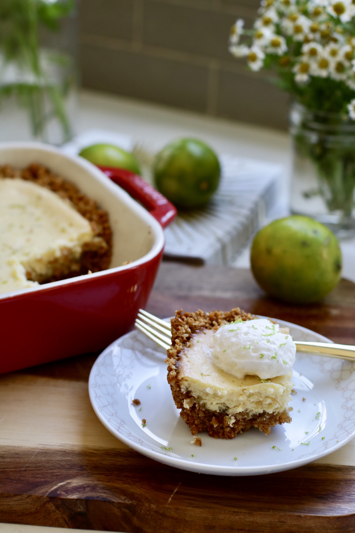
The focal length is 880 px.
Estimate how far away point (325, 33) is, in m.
0.605
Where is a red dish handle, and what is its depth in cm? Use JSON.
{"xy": [143, 194], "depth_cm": 59.5}
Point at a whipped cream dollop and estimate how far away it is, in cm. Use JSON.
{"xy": [254, 349], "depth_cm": 44.3}
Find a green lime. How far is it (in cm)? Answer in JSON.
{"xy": [296, 259], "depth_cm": 56.8}
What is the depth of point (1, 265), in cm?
52.7
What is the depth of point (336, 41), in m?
0.609
